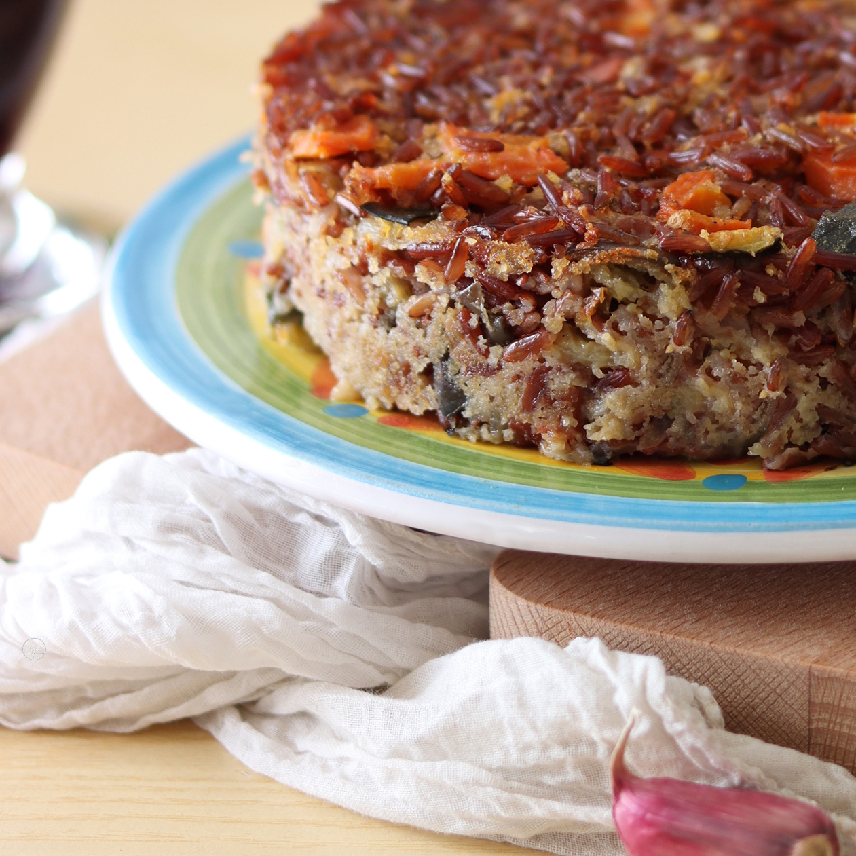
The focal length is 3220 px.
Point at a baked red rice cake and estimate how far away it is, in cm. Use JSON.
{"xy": [736, 198], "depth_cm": 66.0}
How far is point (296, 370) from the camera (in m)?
0.687
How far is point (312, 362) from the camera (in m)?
0.690
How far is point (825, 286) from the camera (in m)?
0.646
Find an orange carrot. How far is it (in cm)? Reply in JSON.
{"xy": [506, 153], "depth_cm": 67.4}
